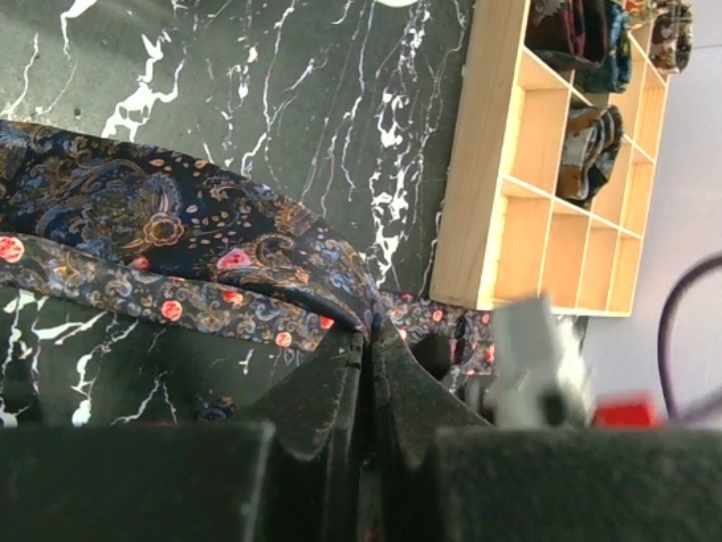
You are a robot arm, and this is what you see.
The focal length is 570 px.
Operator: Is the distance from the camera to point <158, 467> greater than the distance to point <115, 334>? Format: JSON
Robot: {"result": false}
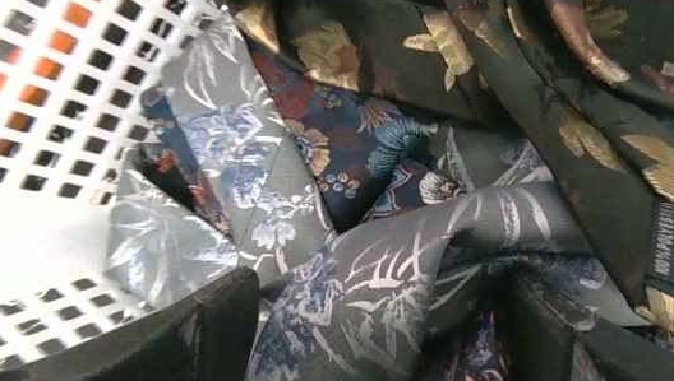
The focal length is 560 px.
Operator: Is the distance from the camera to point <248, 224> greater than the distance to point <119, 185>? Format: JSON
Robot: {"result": false}
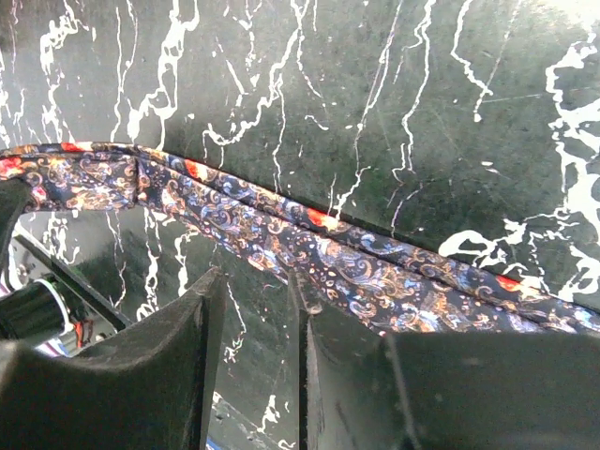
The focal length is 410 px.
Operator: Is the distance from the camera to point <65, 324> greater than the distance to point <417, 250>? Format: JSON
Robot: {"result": true}
